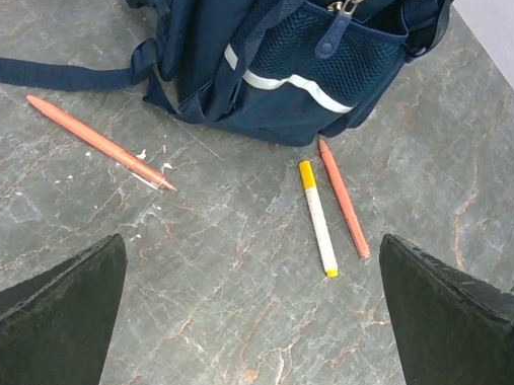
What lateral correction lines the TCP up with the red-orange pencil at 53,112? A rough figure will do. left by 17 cm
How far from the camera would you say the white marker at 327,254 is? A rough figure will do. 44 cm
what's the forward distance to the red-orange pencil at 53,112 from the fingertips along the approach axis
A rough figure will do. 21 cm
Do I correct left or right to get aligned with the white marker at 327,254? right
